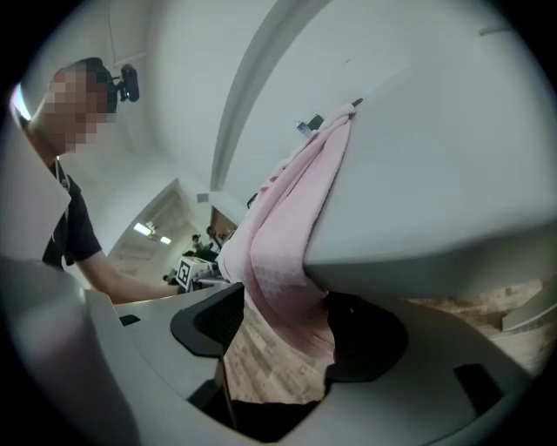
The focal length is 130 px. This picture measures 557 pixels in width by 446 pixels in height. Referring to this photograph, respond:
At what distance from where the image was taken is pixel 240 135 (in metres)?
1.133

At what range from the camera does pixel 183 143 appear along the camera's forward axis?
1369 millimetres

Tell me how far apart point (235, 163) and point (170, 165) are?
154.7cm

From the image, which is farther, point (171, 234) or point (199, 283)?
point (171, 234)

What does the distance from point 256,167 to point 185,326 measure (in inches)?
59.62

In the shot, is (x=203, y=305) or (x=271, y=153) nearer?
(x=203, y=305)

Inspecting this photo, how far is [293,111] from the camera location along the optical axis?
77.7cm

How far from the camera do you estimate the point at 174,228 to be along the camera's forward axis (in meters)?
4.116

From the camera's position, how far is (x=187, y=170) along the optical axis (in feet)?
6.146

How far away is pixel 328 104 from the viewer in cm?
65.2

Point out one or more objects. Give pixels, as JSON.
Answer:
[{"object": "cloth", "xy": [283, 261]}]

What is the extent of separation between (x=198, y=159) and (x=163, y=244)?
4302mm

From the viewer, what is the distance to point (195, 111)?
0.915 m

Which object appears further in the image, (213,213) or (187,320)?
(213,213)

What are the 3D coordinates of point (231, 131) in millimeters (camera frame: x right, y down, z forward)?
(-523, -916, 1127)

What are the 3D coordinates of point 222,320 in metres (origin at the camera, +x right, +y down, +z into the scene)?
(-0.035, 0.056, 0.061)

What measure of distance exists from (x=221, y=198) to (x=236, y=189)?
473 millimetres

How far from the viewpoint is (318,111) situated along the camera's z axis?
0.712 metres
